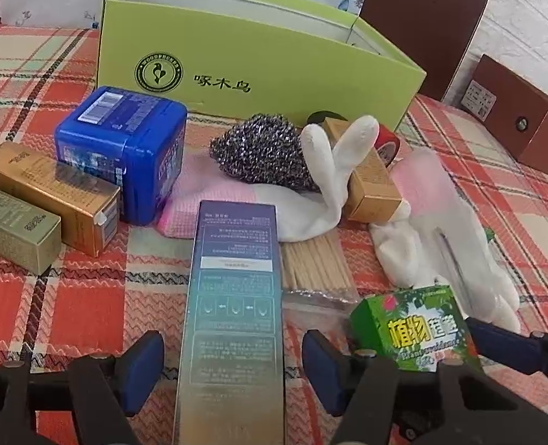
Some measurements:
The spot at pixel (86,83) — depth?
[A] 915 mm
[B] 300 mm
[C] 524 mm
B

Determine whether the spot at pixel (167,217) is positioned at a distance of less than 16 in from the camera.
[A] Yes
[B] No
A

